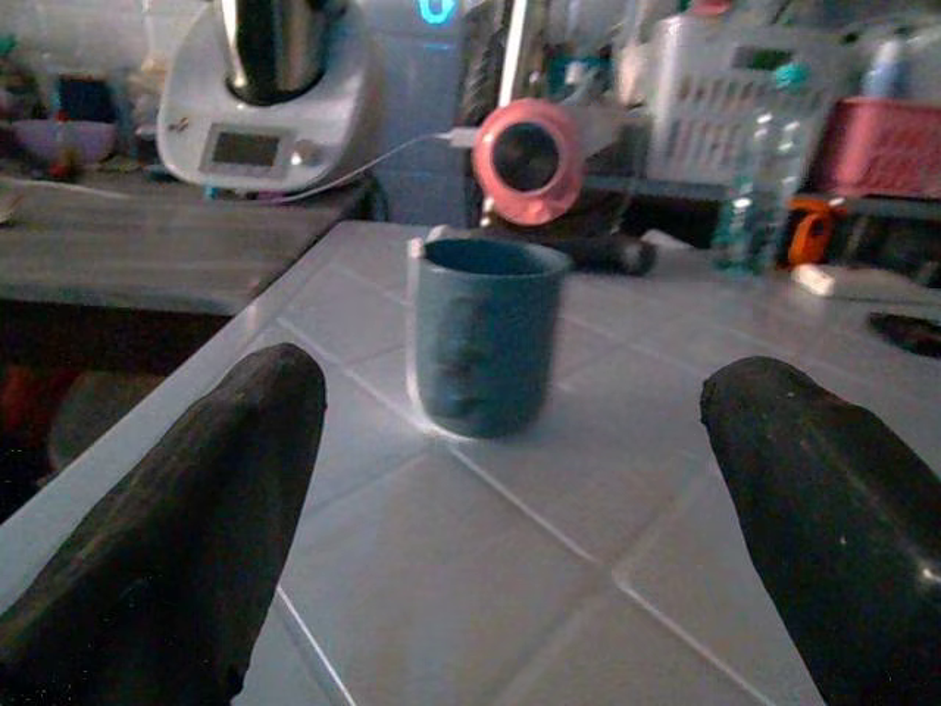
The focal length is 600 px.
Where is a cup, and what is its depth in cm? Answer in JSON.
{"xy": [484, 336], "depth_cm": 28.7}
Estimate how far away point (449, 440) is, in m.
0.343
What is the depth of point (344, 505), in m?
0.288
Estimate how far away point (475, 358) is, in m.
0.293
